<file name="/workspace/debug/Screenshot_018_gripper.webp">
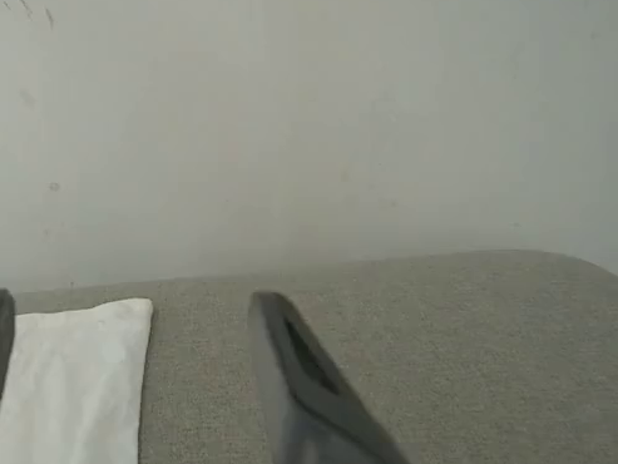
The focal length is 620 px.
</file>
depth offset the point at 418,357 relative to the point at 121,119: -4.2 inches.
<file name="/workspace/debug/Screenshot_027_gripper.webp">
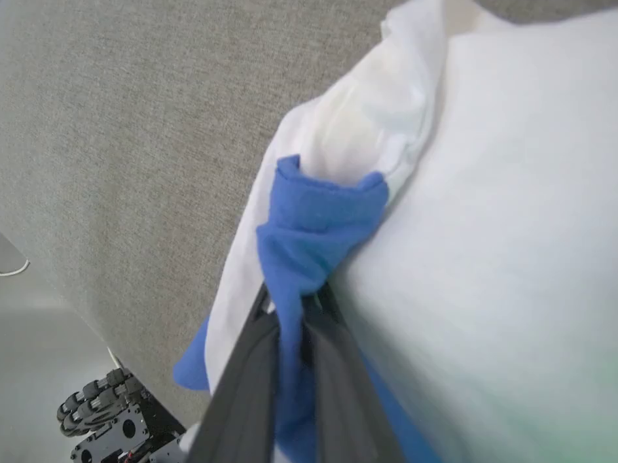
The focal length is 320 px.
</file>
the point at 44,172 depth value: 8.7 inches.
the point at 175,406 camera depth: 6.3 inches.
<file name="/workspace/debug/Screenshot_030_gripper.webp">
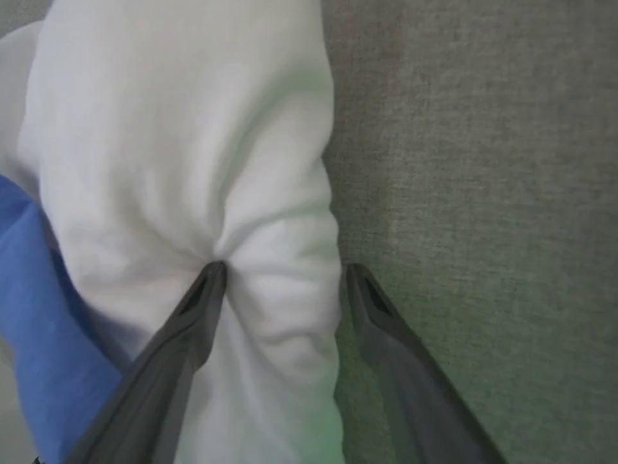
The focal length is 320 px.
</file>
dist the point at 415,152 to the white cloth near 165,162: 3.0 inches.
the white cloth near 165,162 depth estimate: 3.3 inches.
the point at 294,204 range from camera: 3.4 inches.
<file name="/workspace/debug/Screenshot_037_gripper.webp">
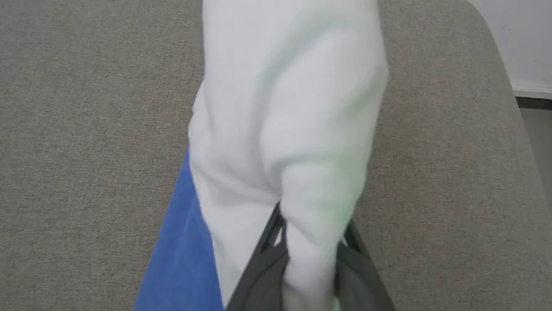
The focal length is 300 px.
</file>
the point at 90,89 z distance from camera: 10.5 inches.
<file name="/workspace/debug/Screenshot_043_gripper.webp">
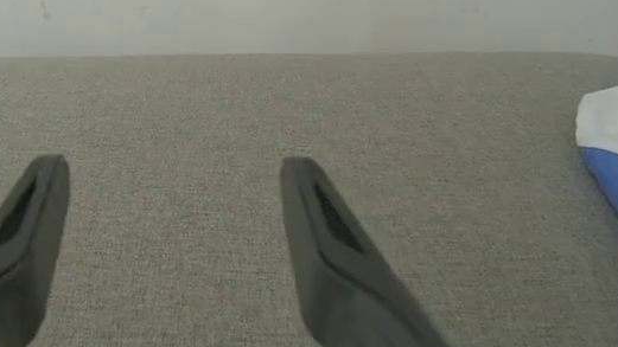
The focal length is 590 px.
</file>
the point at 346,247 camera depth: 3.7 inches.
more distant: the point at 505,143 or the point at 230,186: The point at 505,143.
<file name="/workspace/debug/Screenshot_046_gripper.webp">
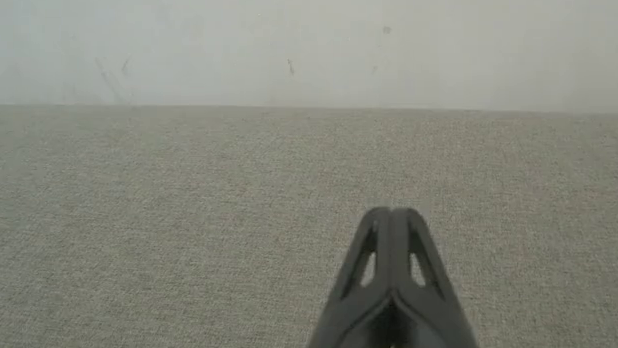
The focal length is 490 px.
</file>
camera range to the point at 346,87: 24.3 inches.
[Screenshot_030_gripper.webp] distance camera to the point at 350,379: 4.4 inches.
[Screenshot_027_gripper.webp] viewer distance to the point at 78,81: 8.1 inches.
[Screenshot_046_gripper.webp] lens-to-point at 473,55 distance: 21.6 inches.
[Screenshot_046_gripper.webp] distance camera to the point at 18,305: 11.5 inches.
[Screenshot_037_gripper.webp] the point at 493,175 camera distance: 9.4 inches.
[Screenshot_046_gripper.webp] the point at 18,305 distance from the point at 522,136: 14.2 inches.
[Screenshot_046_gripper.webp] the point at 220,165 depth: 15.3 inches.
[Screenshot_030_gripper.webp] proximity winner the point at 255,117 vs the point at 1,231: The point at 255,117.
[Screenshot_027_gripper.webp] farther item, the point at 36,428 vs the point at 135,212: The point at 36,428.
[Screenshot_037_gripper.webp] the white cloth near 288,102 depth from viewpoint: 3.1 inches.
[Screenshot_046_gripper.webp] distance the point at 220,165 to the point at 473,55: 12.9 inches.
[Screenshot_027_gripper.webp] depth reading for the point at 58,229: 8.5 inches.
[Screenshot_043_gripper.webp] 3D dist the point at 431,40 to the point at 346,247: 22.1 inches.
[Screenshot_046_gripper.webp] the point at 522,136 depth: 15.4 inches.
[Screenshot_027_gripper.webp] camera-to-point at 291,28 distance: 5.5 inches.
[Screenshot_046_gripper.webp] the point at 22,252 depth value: 12.9 inches.
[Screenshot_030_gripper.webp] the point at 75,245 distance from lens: 3.5 inches.
